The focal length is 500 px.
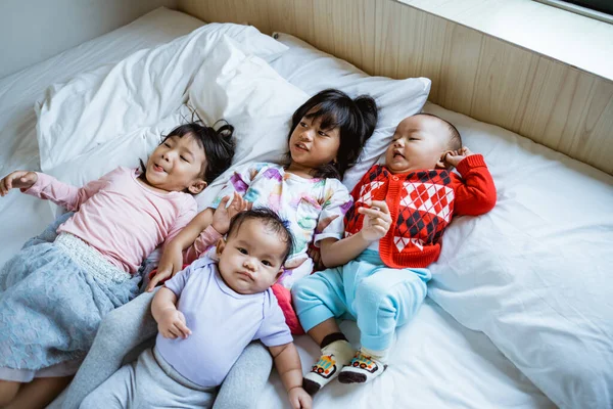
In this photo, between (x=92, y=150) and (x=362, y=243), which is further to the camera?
(x=92, y=150)

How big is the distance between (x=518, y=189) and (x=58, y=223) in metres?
1.24

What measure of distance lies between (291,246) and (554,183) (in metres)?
0.68

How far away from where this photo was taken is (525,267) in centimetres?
111

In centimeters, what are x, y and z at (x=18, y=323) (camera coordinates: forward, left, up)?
(110, 63, -26)

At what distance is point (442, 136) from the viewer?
4.59ft

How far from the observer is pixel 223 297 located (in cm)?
113

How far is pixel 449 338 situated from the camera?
3.76ft

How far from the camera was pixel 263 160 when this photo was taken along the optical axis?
1568 mm

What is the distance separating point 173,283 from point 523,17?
1.24 m

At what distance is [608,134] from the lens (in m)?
1.24

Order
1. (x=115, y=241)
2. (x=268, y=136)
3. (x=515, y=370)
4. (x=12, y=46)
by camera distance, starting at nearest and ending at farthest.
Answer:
(x=515, y=370)
(x=115, y=241)
(x=268, y=136)
(x=12, y=46)

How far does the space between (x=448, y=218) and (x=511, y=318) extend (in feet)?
1.00

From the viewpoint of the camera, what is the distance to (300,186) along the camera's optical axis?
4.68 ft

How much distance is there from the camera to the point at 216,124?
65.5 inches

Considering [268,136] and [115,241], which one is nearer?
[115,241]

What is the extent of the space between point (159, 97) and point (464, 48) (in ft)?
3.41

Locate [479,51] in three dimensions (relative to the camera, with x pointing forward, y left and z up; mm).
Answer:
(1423, -492, 434)

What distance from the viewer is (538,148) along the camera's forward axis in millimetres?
1370

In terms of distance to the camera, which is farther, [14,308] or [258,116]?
[258,116]

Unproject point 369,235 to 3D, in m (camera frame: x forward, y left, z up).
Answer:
(1.18, -0.15, -0.07)

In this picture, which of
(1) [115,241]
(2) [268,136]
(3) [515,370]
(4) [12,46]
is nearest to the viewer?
(3) [515,370]

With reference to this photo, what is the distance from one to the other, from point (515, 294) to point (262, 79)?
3.46ft
